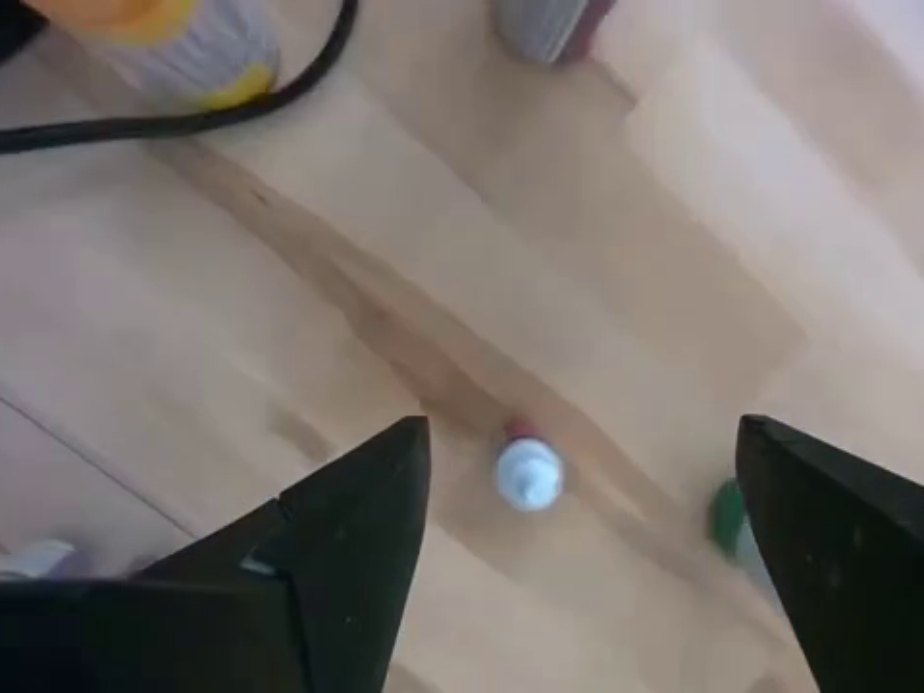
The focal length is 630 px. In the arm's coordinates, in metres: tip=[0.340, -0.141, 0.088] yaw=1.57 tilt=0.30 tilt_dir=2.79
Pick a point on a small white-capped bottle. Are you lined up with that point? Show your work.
Small white-capped bottle: at (528, 474)
Going straight down, the gripper lands at: (541, 380)
Offset right in the image ≈ -0.007 m
Offset up in the image ≈ -0.020 m
Image right, in the arm's axes = (cos(yaw), sin(yaw)) = (cos(1.57), sin(1.57)) = (0.001, 1.000)
Image up, in the arm's axes = (-sin(yaw), cos(yaw)) = (-1.000, 0.001)
Move = offset right × image right + offset up × image up = -0.007 × (0.001, 1.000) + (-0.020) × (-1.000, 0.001) = (0.020, -0.007) m
New position = tip + move = (0.340, -0.141) + (0.020, -0.007) = (0.360, -0.148) m
Distance to move = √(0.020² + (-0.007)²) = 0.021 m
Lined up (within 0.02 m)? 0.021 ≥ 0.02, so no
